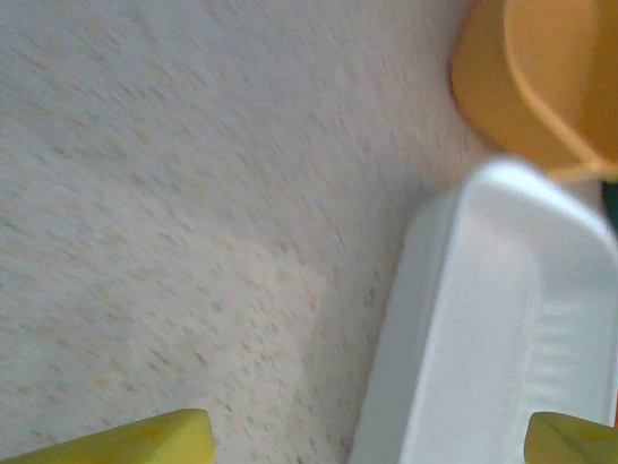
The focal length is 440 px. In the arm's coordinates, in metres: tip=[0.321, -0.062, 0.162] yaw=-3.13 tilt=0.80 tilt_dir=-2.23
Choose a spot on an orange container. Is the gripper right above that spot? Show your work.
Orange container: pixel (555, 76)
Going straight down, the gripper lands at: (207, 370)
Error right in the picture ≈ 0.274 m
Error up in the picture ≈ 0.238 m
Picture right, in the arm's axes = (cos(yaw), sin(yaw)) = (cos(-3.13), sin(-3.13)) = (-1.000, -0.012)
Picture up, in the arm's axes = (-sin(yaw), cos(yaw)) = (0.012, -1.000)
Move = error right × picture right + error up × picture up = 0.274 × (-1.000, -0.012) + 0.238 × (0.012, -1.000) = (-0.271, -0.241) m
Target = tip + move = (0.321, -0.062) + (-0.271, -0.241) = (0.050, -0.303) m
Length of the move = √((-0.271)² + (-0.241)²) = 0.363 m
Lined up (within 0.02 m)? 0.363 ≥ 0.02, so no
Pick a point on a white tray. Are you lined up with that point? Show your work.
White tray: pixel (504, 327)
Going straight down, the gripper lands at: (207, 370)
Error right in the picture ≈ 0.215 m
Error up in the picture ≈ 0.023 m
Picture right, in the arm's axes = (cos(yaw), sin(yaw)) = (cos(-3.13), sin(-3.13)) = (-1.000, -0.012)
Picture up, in the arm's axes = (-sin(yaw), cos(yaw)) = (0.012, -1.000)
Move = error right × picture right + error up × picture up = 0.215 × (-1.000, -0.012) + 0.023 × (0.012, -1.000) = (-0.215, -0.026) m
Target = tip + move = (0.321, -0.062) + (-0.215, -0.026) = (0.106, -0.088) m
Length of the move = √((-0.215)² + (-0.026)²) = 0.217 m
Lined up (within 0.02 m)? 0.217 ≥ 0.02, so no
